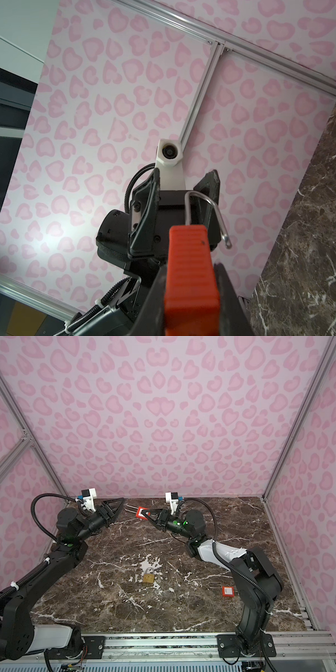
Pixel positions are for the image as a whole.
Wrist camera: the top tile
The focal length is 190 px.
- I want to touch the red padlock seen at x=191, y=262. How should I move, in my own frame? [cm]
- Right 0.2 cm, then up 1.5 cm, then back 0.4 cm.
